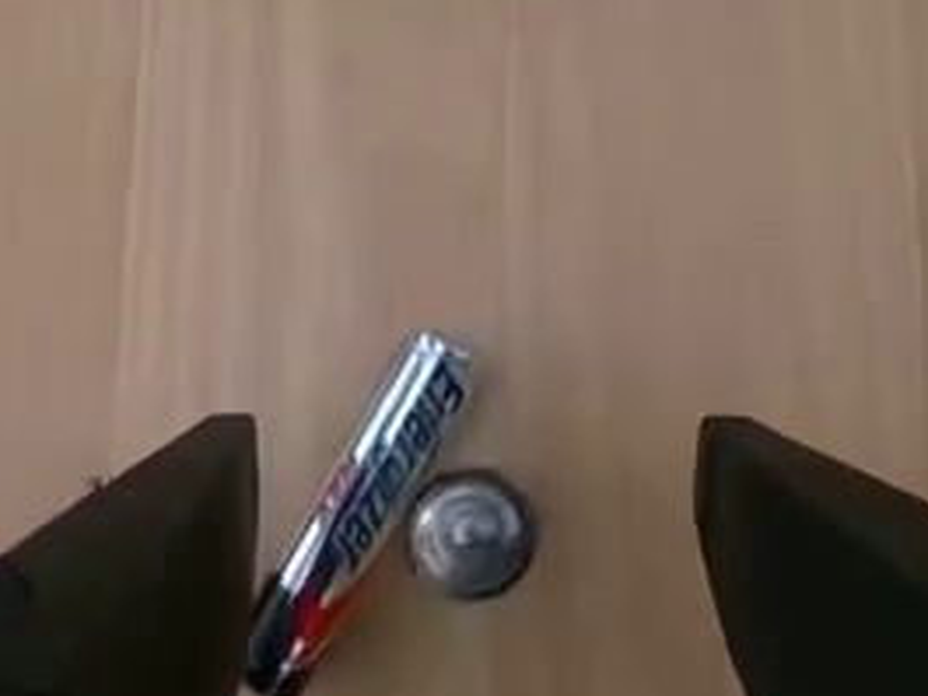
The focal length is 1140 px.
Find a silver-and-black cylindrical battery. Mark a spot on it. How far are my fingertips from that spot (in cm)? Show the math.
Where the fingertips would meet: at (503, 468), depth ~ 11.0 cm
Silver-and-black cylindrical battery: at (471, 515), depth ~ 12.5 cm
Forward = object depth - fingertip depth = 12.5 - 11.0 = 1.5 cm
Right of the fingertips ~ -0.2 cm
Down from the fingertips ~ 0.8 cm
Straight-line distance = sqrt(forward**2 + right**2 + down**2) = sqrt(1.5**2 + (-0.2)**2 + 0.8**2) = 1.7 cm
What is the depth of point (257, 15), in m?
0.143
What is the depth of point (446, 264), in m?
0.134
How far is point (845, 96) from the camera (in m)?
0.131
